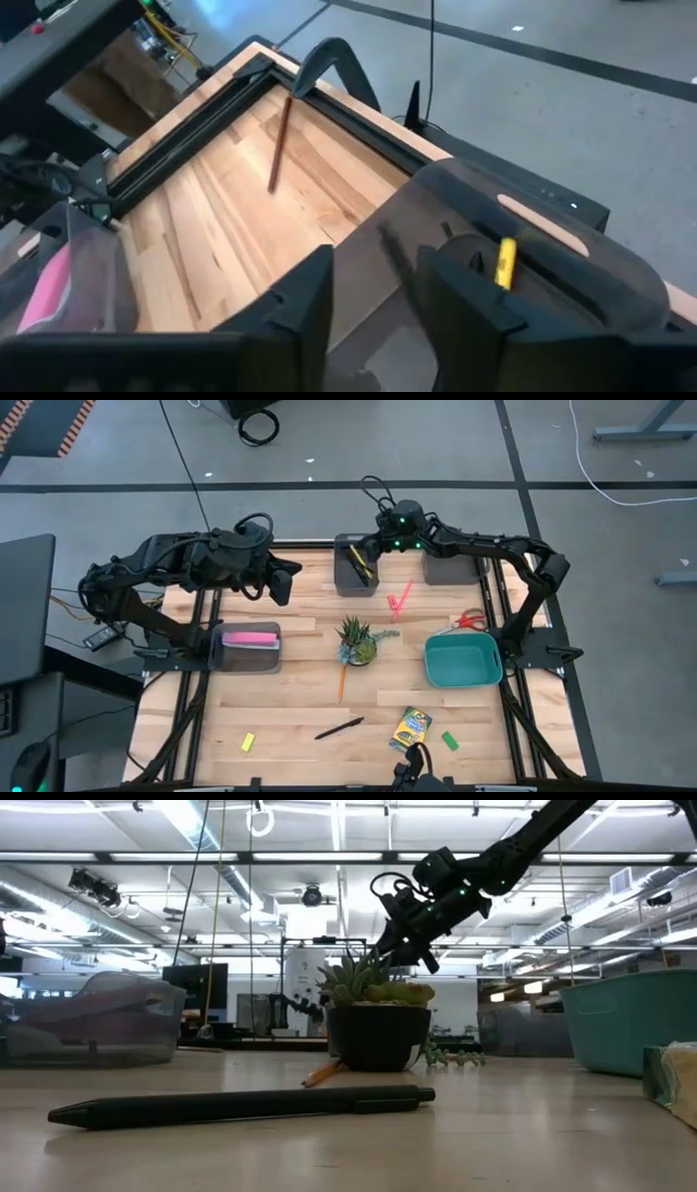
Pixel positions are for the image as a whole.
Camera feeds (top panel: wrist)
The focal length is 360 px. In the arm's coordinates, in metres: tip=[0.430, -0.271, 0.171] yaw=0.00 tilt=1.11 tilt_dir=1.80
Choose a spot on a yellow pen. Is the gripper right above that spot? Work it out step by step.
Yellow pen: pixel (504, 262)
Where the gripper would land: (472, 382)
Gap right in the picture ≈ 0.040 m
Gap up in the picture ≈ 0.068 m
Picture right, in the arm's axes = (cos(yaw), sin(yaw)) = (cos(0.00), sin(0.00)) = (1.000, 0.000)
Picture up, in the arm's axes = (-sin(yaw), cos(yaw)) = (0.000, 1.000)
Move = gap right * picture right + gap up * picture up = 0.040 * (1.000, 0.000) + 0.068 * (0.000, 1.000) = (0.040, 0.068) m
Goal = tip + move = (0.430, -0.271) + (0.040, 0.068) = (0.470, -0.203) m
Distance to move = sqrt(0.040^2 + 0.068^2) = 0.079 m
Lined up (within 0.02 m)? 0.079 >= 0.02, so no
